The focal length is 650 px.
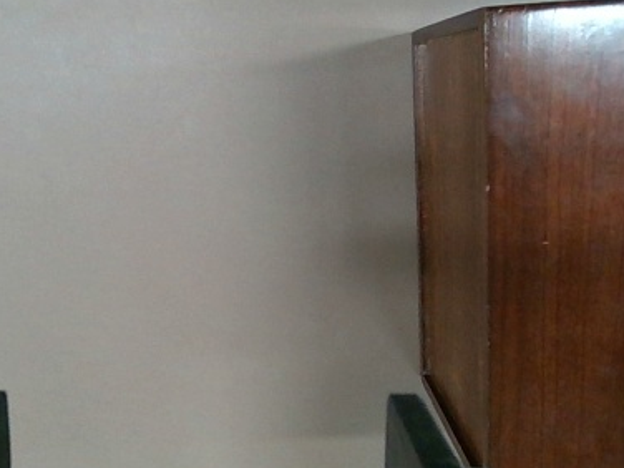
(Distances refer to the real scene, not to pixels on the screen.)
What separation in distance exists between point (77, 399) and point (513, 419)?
43.8cm

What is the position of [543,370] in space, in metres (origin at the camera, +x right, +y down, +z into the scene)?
(0.152, 0.090, 0.455)

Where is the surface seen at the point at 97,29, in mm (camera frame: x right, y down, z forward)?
(-206, -196, 585)

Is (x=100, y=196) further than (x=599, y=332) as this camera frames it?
Yes

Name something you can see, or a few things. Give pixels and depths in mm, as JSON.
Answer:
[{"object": "box", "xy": [608, 259], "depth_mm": 440}]

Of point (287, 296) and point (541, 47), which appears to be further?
point (287, 296)

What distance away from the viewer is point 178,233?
0.635 meters

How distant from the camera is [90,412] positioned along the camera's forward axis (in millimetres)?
673

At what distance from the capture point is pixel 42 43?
0.585 metres

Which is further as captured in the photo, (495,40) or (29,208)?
(29,208)

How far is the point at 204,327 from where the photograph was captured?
0.659 meters

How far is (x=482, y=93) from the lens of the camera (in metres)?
0.417

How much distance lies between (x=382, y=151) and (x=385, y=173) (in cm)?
2.1

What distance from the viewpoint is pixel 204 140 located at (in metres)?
0.615

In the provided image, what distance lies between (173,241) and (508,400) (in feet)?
1.114

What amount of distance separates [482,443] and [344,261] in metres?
0.226

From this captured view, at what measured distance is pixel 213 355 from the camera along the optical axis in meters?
0.666

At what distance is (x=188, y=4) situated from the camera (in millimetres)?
585
